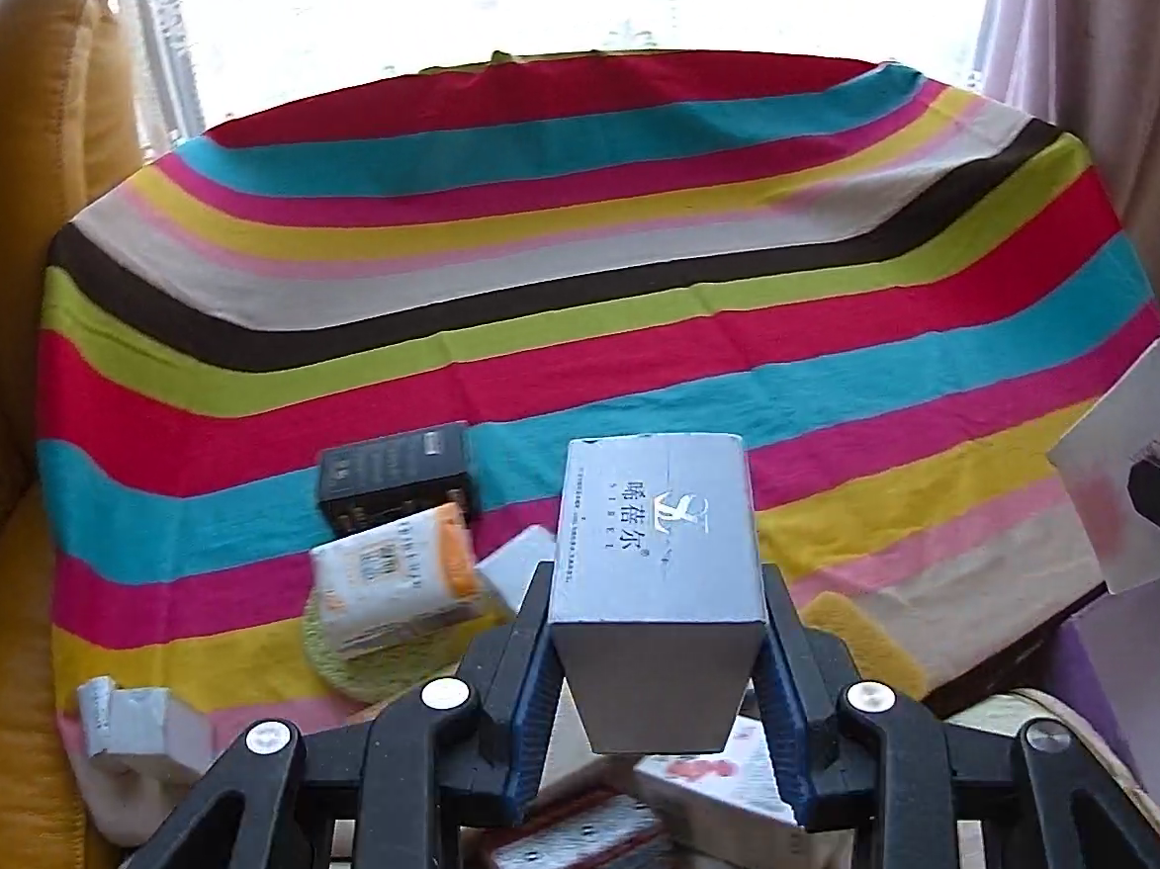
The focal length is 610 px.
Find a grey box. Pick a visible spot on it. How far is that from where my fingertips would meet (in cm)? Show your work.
Where the fingertips would meet: at (652, 579), depth: about 13.1 cm
Grey box: at (650, 576), depth: about 9.6 cm
Forward = object depth - fingertip depth = 9.6 - 13.1 = -3.5 cm
Right of the fingertips: about 0.0 cm
Down from the fingertips: about -1.0 cm
Distance = sqrt(forward^2 + right^2 + down^2) = sqrt((-3.5)^2 + 0.0^2 + (-1.0)^2) = 3.6 cm
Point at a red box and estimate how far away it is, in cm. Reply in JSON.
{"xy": [580, 859], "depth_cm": 16.0}
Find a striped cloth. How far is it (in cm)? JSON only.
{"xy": [615, 291], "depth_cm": 46.8}
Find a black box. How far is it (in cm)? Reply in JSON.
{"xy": [399, 474], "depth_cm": 28.2}
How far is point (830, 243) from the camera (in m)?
0.541
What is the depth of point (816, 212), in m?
0.572
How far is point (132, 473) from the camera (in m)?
0.282
